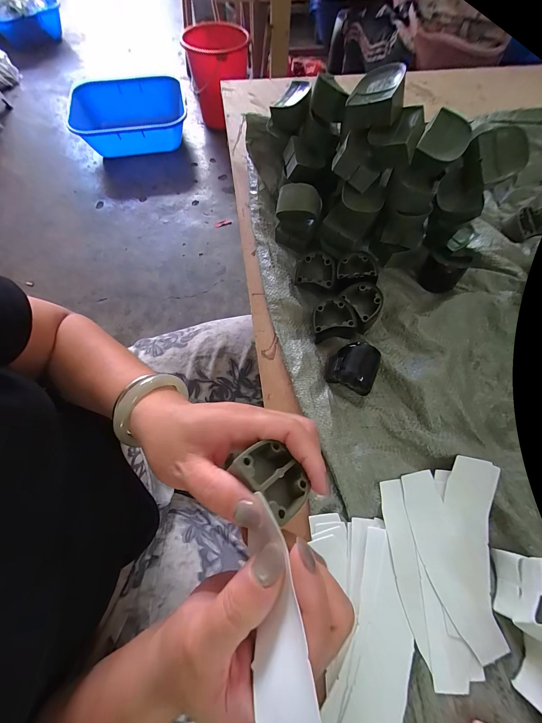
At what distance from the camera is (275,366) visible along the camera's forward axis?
0.31 m

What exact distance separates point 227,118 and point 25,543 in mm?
659

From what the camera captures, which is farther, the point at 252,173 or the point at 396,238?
the point at 252,173

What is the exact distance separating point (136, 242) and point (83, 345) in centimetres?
125.5

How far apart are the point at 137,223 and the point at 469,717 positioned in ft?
5.84

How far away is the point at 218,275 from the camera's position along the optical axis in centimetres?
122.5

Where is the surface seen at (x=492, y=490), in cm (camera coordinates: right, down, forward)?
(19.2, 11.2, 23.6)

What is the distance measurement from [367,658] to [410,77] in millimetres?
831

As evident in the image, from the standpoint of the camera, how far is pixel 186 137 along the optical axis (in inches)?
63.31

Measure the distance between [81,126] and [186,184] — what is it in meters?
0.54

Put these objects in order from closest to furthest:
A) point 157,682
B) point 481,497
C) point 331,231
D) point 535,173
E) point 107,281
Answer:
point 157,682, point 481,497, point 331,231, point 535,173, point 107,281

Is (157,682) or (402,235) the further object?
(402,235)

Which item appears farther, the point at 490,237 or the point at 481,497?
the point at 490,237

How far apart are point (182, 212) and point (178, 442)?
1.51m

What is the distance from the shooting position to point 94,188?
1466 millimetres

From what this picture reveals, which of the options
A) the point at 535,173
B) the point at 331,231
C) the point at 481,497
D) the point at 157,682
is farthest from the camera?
the point at 535,173

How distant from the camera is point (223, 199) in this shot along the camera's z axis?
140.7cm

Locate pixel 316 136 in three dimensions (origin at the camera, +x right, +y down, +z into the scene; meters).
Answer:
(0.054, -0.265, 0.321)

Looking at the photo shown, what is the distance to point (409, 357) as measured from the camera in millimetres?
291

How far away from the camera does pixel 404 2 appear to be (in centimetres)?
74.9

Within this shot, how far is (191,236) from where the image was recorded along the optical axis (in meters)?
1.33

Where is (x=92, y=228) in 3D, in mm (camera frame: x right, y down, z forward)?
(-931, -694, 1412)

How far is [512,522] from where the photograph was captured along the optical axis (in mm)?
232
